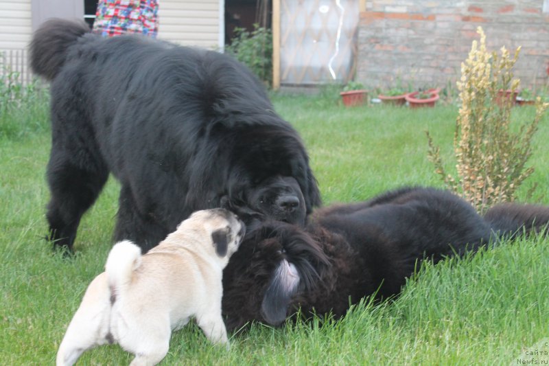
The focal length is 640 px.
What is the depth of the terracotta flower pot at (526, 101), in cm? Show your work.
Endpoints: (515, 99), (533, 104)
True size ~ 28.5 cm
Apparent size = sqrt((533 - 515)**2 + (104 - 99)**2) = 19 px
Depth = focal length * true size / apparent size = 640 * 28.5 / 19 = 960.0 cm
